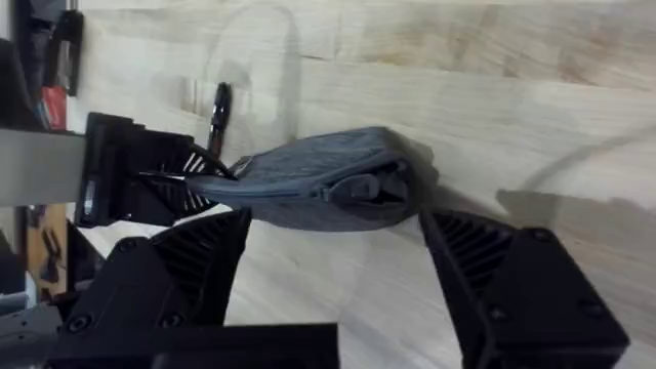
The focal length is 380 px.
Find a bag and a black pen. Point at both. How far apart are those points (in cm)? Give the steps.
Bag: at (331, 183), depth ≈ 25.2 cm
Black pen: at (223, 90), depth ≈ 46.0 cm
Gap in the image plane ≈ 17.4 cm
Depth gap = 46.0 − 25.2 = 20.8 cm
Straight-line distance = √(gap in the image plane² + depth gap²) = √(17.4² + 20.8²) = 27.1 cm
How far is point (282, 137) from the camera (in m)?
0.406
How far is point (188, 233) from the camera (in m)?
0.151
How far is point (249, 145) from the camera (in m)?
0.443
